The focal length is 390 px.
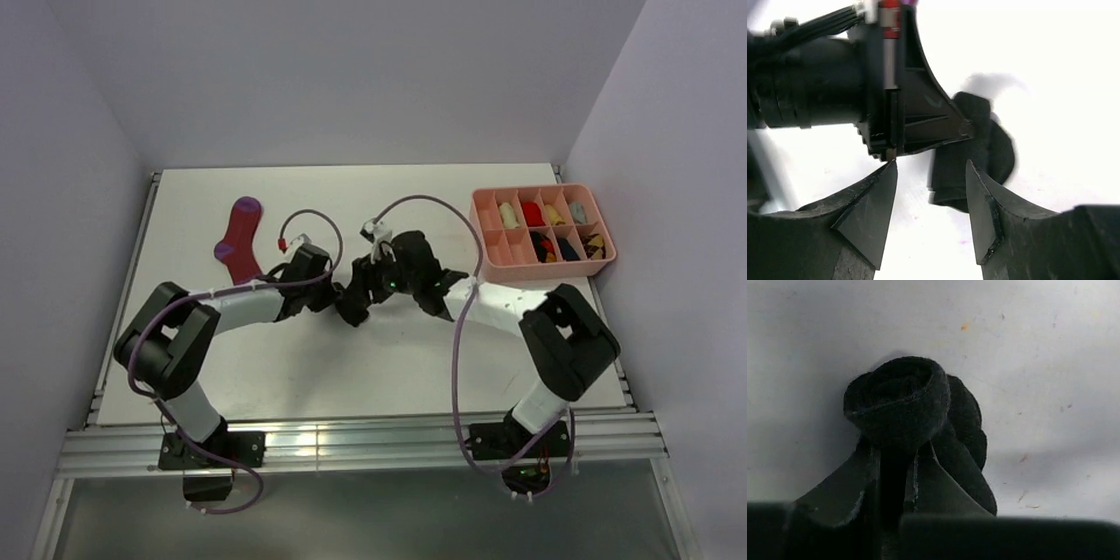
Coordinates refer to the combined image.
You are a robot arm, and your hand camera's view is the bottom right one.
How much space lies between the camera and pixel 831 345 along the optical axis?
141 mm

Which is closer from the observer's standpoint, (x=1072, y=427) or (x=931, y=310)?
(x=931, y=310)

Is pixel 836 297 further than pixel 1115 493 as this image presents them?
No

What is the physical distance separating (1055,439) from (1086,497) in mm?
71

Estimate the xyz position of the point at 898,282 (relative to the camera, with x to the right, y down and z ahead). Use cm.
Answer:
(-1.3, -5.2, 14.5)

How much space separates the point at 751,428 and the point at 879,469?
6.1cm

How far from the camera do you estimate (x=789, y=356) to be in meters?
0.134

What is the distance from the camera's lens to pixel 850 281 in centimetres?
13.5

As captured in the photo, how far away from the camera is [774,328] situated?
5.03 inches

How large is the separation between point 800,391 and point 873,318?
1.52 inches

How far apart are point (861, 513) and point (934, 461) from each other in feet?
0.121

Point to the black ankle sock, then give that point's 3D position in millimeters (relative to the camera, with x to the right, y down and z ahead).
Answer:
(899,403), at (-10, -5, 120)

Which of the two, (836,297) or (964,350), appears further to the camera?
(964,350)

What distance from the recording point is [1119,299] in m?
0.221

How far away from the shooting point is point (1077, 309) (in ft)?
0.672

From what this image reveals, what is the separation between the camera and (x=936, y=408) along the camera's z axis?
0.415 feet

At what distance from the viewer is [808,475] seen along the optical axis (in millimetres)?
156

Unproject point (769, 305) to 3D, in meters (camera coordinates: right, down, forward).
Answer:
(-0.054, -0.038, 0.124)
